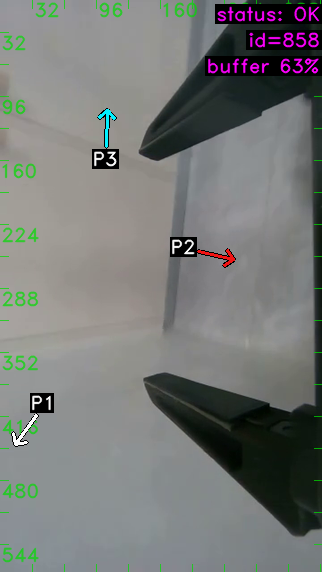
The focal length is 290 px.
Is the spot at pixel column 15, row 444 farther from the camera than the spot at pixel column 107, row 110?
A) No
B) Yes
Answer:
A
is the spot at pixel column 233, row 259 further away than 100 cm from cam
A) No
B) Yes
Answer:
A
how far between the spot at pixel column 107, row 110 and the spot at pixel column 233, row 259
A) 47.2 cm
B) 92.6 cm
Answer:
A
